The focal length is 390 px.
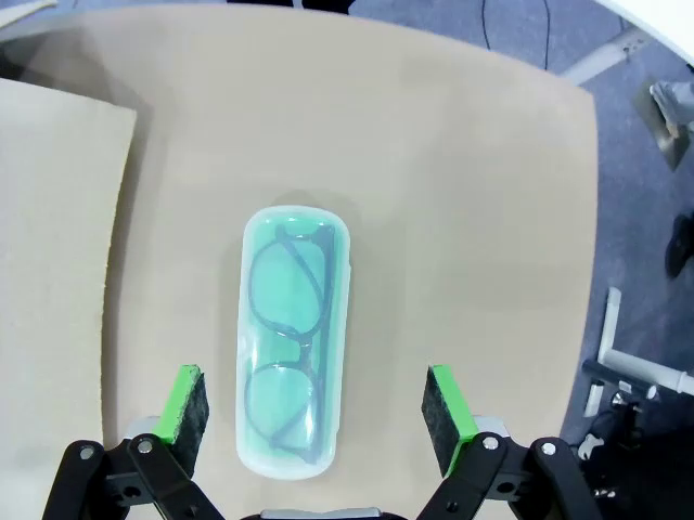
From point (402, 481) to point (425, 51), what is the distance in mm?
305

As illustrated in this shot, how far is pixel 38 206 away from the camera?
168 mm

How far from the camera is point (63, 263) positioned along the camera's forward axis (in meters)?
0.18

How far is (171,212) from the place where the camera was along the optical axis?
0.743ft

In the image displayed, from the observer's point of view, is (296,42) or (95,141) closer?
(95,141)

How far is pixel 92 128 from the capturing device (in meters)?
0.19

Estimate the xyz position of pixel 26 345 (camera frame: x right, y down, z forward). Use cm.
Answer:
(-18.8, 4.6, 16.8)

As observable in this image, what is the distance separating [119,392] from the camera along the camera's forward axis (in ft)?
0.74

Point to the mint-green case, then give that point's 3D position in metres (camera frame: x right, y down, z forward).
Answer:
(294, 337), at (-0.031, 0.041, 0.219)

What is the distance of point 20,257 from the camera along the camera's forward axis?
16.3 cm

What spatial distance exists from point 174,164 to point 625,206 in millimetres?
1436

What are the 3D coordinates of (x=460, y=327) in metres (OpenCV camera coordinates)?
(0.074, 0.040, 0.247)

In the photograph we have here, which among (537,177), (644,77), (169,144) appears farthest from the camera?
(644,77)

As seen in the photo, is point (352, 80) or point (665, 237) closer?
point (352, 80)

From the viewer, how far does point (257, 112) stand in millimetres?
231

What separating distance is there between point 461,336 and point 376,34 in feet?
0.71

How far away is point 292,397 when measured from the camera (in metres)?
0.22

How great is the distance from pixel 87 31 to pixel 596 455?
182.3 centimetres
